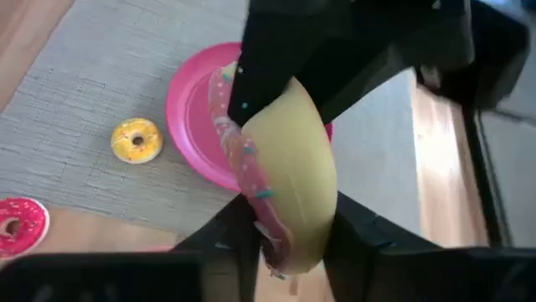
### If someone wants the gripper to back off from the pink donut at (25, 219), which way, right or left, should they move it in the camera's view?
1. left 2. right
2

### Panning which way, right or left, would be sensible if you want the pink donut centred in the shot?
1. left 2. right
1

